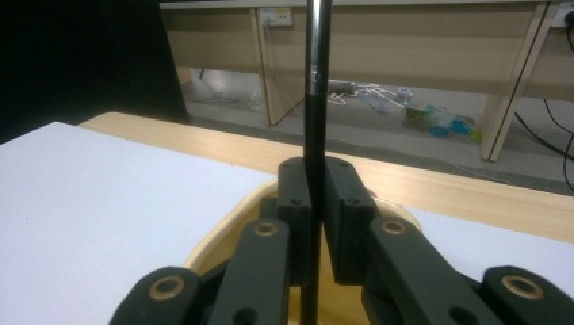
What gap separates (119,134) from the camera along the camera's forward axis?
488 mm

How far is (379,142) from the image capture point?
1.58m

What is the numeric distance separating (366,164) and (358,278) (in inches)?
11.95

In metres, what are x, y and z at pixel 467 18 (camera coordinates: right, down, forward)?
(0.689, -0.548, 1.111)

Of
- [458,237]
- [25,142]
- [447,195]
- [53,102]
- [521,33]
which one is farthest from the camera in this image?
[521,33]

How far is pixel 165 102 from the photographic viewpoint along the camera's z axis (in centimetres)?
129.7

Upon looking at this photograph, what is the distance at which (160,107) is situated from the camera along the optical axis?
130.5cm

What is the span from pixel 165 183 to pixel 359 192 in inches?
12.17

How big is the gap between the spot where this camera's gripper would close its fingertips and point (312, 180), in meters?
0.01

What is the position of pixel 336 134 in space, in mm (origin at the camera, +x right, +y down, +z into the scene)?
(282, -156, 1671)

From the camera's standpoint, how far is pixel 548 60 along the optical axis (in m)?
1.08

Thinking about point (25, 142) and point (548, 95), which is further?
point (548, 95)

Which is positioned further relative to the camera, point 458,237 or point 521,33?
point 521,33

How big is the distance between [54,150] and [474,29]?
1.36 metres

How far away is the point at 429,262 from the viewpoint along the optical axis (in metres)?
0.06

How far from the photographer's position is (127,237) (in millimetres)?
280

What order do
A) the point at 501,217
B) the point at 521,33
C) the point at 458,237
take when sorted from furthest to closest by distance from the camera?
1. the point at 521,33
2. the point at 501,217
3. the point at 458,237

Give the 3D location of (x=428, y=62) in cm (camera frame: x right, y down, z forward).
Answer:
(61.2, -42.9, 126.4)

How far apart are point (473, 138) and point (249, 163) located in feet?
5.08

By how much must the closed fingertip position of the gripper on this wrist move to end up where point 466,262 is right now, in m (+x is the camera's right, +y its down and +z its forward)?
(0.134, 0.073, 0.120)

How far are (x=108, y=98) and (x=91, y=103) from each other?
0.08 metres

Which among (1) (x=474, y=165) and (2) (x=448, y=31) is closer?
(2) (x=448, y=31)

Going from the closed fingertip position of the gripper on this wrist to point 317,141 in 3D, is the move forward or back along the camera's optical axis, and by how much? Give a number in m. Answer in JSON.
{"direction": "back", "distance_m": 0.019}

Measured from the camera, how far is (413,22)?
1195mm

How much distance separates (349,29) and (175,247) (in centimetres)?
130.5

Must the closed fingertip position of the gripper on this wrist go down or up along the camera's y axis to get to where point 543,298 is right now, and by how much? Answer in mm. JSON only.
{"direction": "down", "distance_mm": 17}

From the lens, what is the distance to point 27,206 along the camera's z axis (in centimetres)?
32.9
